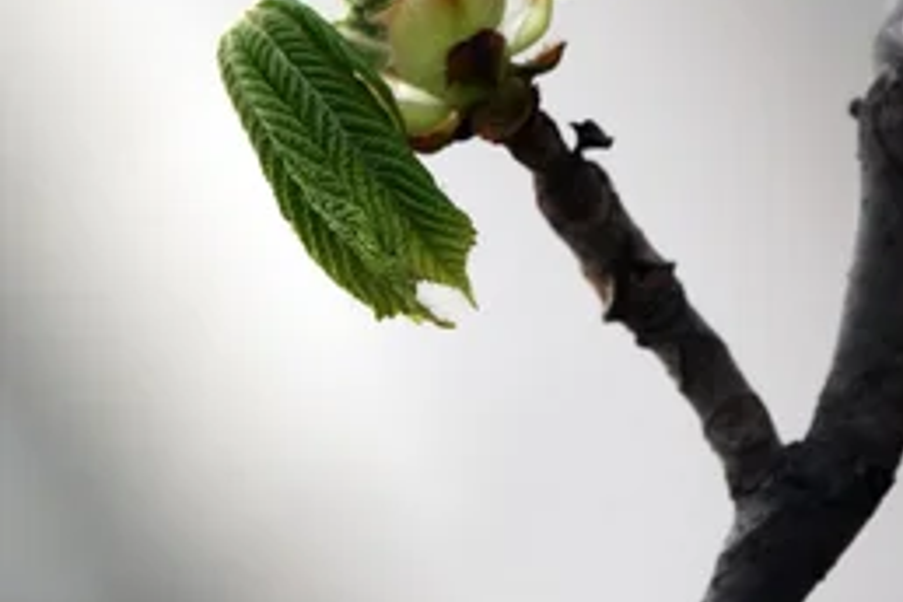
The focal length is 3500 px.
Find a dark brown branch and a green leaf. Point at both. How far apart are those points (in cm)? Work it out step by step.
Dark brown branch: at (649, 299), depth ≈ 47.4 cm
Green leaf: at (341, 162), depth ≈ 43.6 cm
Difference across the image ≈ 4.4 cm
Depth difference = 47.4 − 43.6 = 3.8 cm
Total distance = √(difference across the image² + depth difference²) = √(4.4² + 3.8²) = 5.8 cm
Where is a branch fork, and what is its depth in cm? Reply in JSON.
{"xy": [869, 320], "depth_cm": 48.5}
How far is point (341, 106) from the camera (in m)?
0.440
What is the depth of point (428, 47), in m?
0.448
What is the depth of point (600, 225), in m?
0.468
